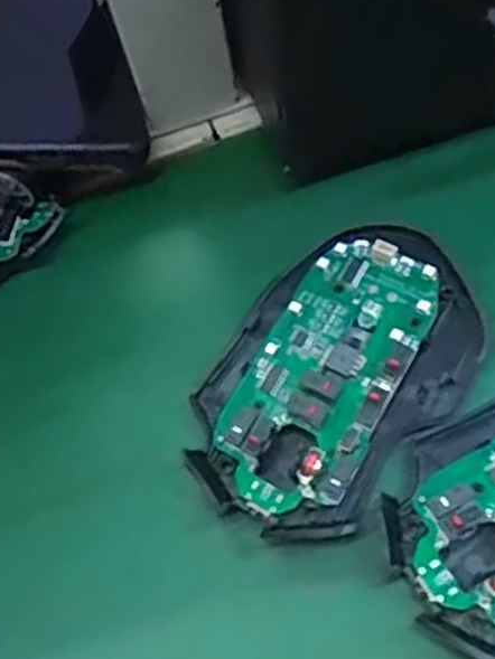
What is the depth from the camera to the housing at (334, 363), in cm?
26.9
